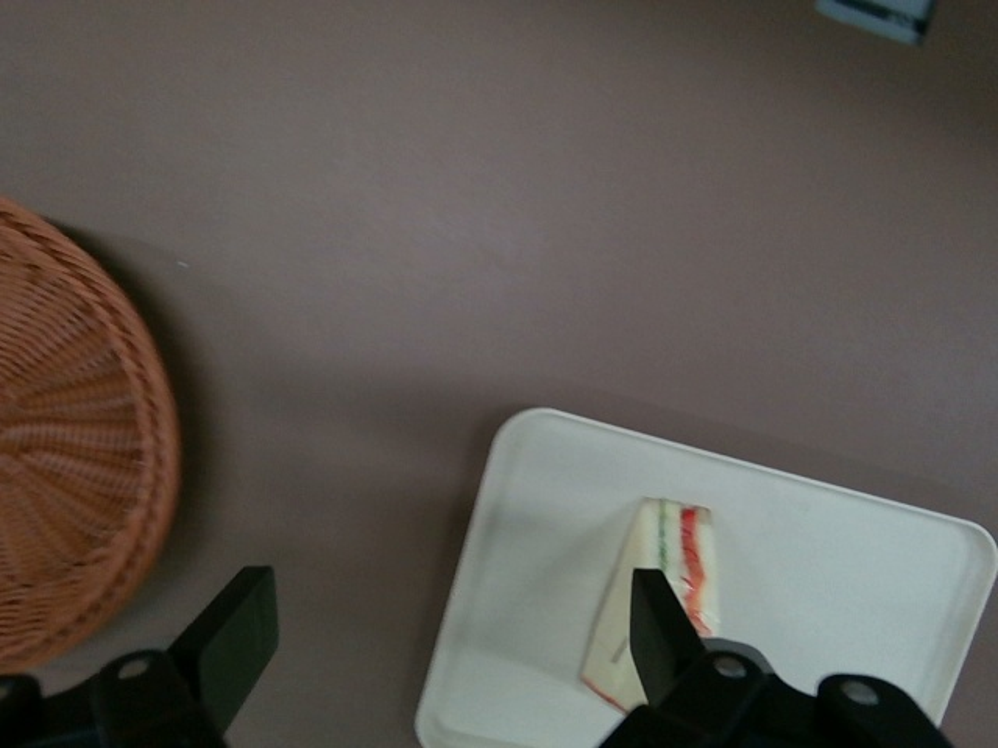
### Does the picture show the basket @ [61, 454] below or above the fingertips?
above

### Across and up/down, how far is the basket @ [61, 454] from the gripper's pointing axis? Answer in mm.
left by 264, down by 28

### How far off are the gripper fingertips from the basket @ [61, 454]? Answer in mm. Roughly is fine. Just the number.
340

